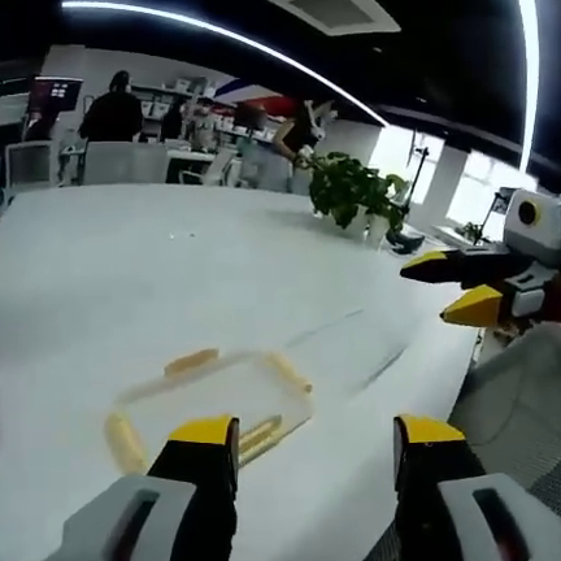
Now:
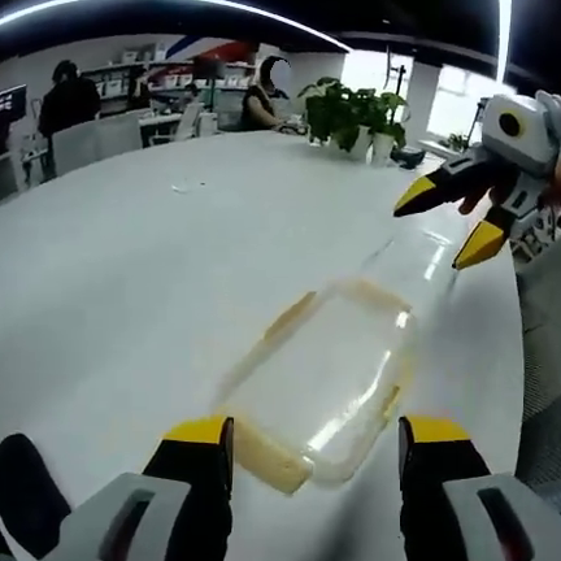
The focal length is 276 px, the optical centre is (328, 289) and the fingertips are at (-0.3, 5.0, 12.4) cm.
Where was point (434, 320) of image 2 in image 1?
[333, 403]
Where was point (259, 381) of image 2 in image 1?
[152, 403]
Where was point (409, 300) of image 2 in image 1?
[314, 382]
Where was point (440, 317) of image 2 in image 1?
[345, 401]
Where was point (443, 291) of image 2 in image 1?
[361, 381]
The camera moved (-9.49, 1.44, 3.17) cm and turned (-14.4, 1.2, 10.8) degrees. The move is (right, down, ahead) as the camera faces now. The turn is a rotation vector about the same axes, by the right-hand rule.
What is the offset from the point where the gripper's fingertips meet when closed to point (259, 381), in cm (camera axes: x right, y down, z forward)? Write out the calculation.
Match in image 1: (152, 403)
Lens distortion: too large to triangulate
Depth ≈ 18.8 cm
Right of the camera ≈ -5.1 cm
Down from the camera ≈ 6.7 cm
From the fingertips = (right, down, depth) - fingertips = (-5.1, 6.7, 18.8) - (-0.3, 5.0, 12.4) = (-4.8, 1.7, 6.4) cm
Between the fingers? no
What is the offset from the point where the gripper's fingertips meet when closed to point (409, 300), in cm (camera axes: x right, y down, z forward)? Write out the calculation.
Match in image 1: (314, 382)
Lens distortion: small
Without the rotation = (314, 382) rotated by (14.4, -1.2, -10.8) degrees = (320, 311)
Shift in x = 320 - 409 = -89 px
Pixels from centre = 320 - 328 = -8 px
Depth = (focal length * move right - pixels from centre * move ahead) / shift = (276 * (-9.49) - (-8) * 3.17) / (-89) = (-2619.24 - (-25.36)) / (-89) = -2593.88 / (-89) = 29.1 cm
Right of the camera ≈ 8.8 cm
Down from the camera ≈ 1.3 cm
From the fingertips = (right, down, depth) - fingertips = (8.8, 1.3, 29.1) - (-0.3, 5.0, 12.4) = (9.1, -3.7, 16.7) cm
Between the fingers? no
